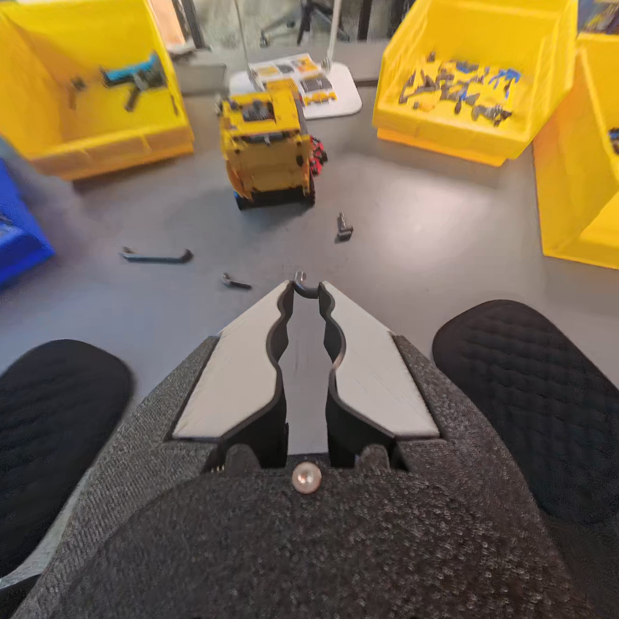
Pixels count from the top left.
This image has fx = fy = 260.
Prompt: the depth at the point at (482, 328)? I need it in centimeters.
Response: Approx. 26.0 centimeters

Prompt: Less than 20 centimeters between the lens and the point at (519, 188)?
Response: No

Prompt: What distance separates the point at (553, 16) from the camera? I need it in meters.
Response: Approx. 0.409 meters

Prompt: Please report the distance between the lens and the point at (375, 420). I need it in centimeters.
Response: Approx. 6.6 centimeters

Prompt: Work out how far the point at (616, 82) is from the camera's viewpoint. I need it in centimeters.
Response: Approx. 35.4 centimeters

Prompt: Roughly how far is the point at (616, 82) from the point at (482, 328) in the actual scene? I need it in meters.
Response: Approx. 0.421 meters

